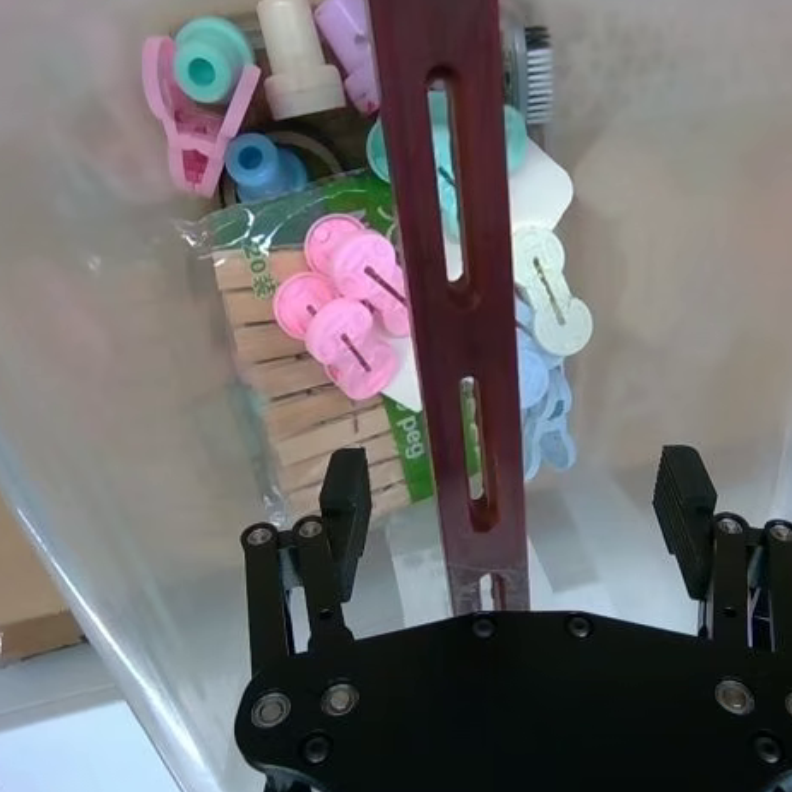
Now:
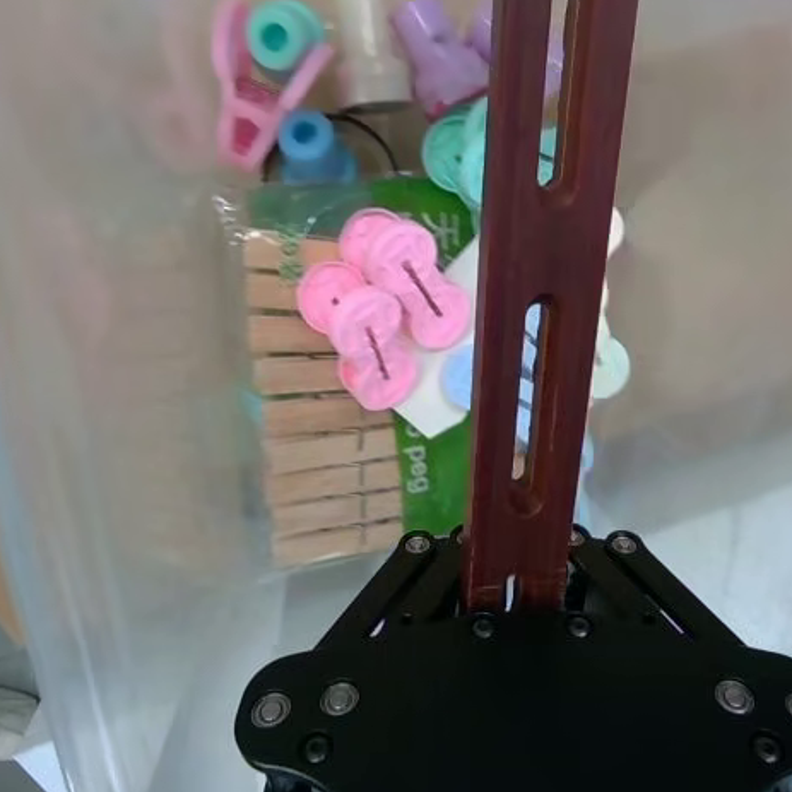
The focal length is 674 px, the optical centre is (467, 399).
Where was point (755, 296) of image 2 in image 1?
[775, 352]
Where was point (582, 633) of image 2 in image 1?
on the gripper
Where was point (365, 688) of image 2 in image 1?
on the gripper
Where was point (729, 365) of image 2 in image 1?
[738, 414]
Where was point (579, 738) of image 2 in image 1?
on the gripper
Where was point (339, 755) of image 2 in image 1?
on the gripper
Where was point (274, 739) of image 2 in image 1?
on the gripper
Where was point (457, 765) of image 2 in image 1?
on the gripper
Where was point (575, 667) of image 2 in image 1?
on the gripper
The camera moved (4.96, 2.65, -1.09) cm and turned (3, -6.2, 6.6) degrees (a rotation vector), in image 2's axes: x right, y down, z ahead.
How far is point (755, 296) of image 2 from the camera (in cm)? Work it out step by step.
In image 1: (775, 352)
Lens distortion: small
Corrected for the turn = (775, 352) rotated by (-3, 6.2, -6.6) degrees = (861, 344)
Parallax in x = 861 - 755 = 106 px
Pixels from centre = 861 - 467 = 394 px
Depth = (focal length * move right - pixels from centre * move ahead) / parallax = (674 * 4.96 - 394 * (-1.09)) / 106 = (3343.04 - (-429.46)) / 106 = 3772.5 / 106 = 35.6 cm
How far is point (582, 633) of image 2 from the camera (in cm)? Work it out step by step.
In image 1: it moves with the camera, so can't triangulate
Depth by eye: about 12.3 cm
